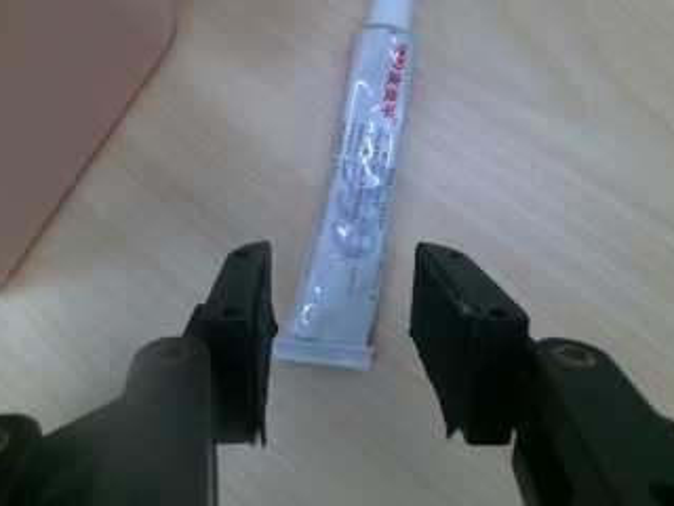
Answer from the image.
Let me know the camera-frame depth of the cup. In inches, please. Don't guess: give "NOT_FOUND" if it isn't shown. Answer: NOT_FOUND
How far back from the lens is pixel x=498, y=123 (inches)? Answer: That's 6.3 inches.
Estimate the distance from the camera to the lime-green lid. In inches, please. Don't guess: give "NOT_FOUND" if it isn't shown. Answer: NOT_FOUND
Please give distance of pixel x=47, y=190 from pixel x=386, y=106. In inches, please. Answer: The distance is about 4.8 inches.
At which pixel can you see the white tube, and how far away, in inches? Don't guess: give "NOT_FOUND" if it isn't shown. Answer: x=354, y=216, 5.9 inches
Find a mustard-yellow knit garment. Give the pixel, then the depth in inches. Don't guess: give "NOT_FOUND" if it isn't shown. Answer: NOT_FOUND
